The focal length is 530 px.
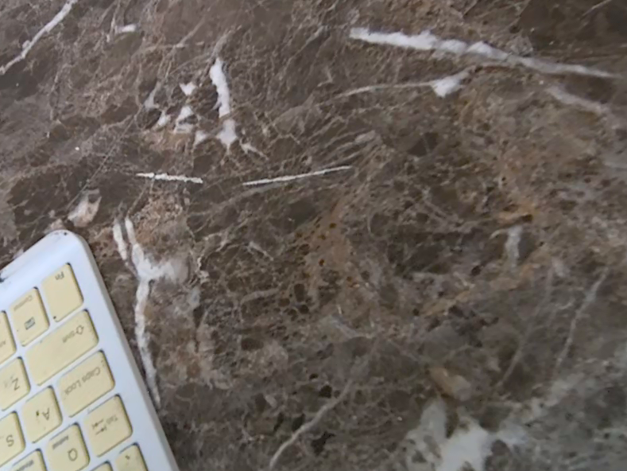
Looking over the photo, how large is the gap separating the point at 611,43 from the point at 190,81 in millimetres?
145

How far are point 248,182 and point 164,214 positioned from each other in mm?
34

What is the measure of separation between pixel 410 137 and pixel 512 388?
80mm

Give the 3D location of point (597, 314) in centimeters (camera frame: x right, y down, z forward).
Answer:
(7.5, 2.0, 15.9)

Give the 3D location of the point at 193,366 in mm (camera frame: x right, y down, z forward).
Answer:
(-42, 42, 176)

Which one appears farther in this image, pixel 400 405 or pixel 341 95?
pixel 341 95

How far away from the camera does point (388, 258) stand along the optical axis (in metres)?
0.175

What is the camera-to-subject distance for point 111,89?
8.85 inches

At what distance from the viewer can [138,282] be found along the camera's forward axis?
191mm

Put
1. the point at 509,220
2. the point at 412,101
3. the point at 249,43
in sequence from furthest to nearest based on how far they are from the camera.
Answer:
the point at 249,43 → the point at 412,101 → the point at 509,220

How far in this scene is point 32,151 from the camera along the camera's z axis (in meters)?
0.224

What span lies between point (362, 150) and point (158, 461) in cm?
11.8

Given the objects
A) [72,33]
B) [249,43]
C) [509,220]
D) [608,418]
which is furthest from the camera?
[72,33]

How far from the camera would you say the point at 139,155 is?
0.210 meters

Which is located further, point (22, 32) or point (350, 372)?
point (22, 32)

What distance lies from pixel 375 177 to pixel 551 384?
77mm

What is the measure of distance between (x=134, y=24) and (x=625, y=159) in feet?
0.632

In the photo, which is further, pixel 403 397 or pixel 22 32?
pixel 22 32

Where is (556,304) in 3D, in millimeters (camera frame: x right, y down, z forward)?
(66, 18, 162)

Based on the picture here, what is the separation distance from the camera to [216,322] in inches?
7.07

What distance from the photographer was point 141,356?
0.596ft

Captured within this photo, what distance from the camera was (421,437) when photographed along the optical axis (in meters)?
0.155

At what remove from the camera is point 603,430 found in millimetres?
150
